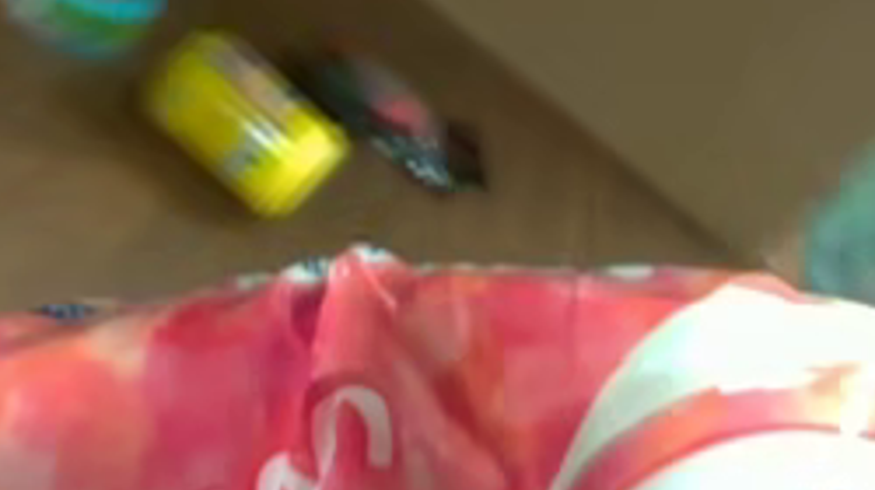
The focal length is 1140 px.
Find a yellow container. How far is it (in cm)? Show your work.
Position in the image: (232, 113)
Edges: (170, 57), (317, 187)
Span in pixels = sqrt((317 - 170)**2 + (187 - 57)**2) = 196 px
Actual span ~ 9.7 cm
Distance from the camera = focal length * actual span / span in pixels = 1140 * 9.7 / 196 = 56.4 cm
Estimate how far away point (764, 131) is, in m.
0.879
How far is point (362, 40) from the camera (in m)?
0.789
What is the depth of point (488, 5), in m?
0.897
